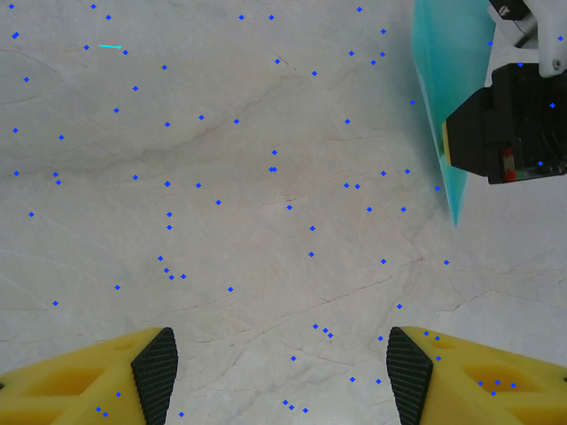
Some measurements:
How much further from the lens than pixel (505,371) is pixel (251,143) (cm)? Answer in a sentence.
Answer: The depth offset of pixel (251,143) relative to pixel (505,371) is 19.2 centimeters.
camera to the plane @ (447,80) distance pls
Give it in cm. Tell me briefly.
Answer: The plane @ (447,80) lies at roughly 28.6 centimeters from the camera.
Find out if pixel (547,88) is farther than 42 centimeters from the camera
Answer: nope
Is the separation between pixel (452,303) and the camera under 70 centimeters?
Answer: yep
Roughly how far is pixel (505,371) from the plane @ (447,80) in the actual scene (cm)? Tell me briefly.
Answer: From pixel (505,371) to the plane @ (447,80) it is 27.8 centimeters.
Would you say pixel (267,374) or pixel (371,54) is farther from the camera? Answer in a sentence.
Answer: Measured from the camera, the farther of pixel (267,374) and pixel (371,54) is pixel (371,54).
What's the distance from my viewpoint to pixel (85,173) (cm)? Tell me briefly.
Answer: The camera depth at pixel (85,173) is 21.8 centimeters.
